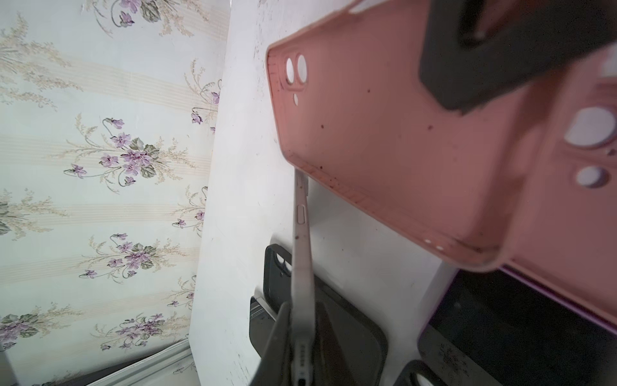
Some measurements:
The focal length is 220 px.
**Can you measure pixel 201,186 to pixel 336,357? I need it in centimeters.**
45.5

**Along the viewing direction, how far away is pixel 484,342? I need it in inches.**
4.2

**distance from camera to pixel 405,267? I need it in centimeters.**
14.3

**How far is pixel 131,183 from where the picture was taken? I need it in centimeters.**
39.4

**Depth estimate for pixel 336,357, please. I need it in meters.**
0.064

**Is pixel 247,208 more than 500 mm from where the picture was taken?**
no

